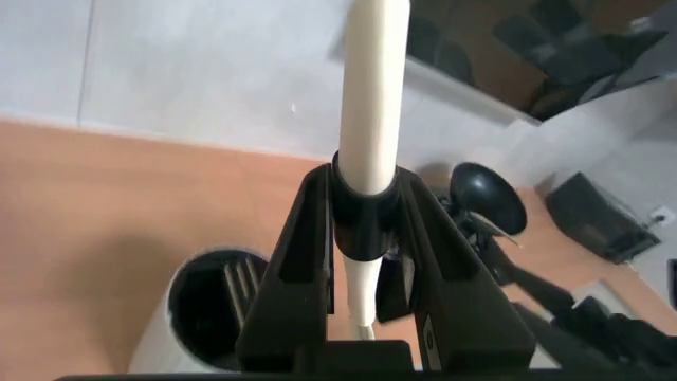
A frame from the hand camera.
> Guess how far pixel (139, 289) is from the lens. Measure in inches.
Roughly 19.7 inches.
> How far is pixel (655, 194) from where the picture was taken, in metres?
Roughly 1.356 metres.
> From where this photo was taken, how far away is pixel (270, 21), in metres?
Roughly 0.659 metres.
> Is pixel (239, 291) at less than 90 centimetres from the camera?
Yes.
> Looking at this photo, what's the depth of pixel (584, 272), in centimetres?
Roughly 116.9 centimetres.
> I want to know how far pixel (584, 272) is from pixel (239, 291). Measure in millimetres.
Roughly 1260 millimetres.
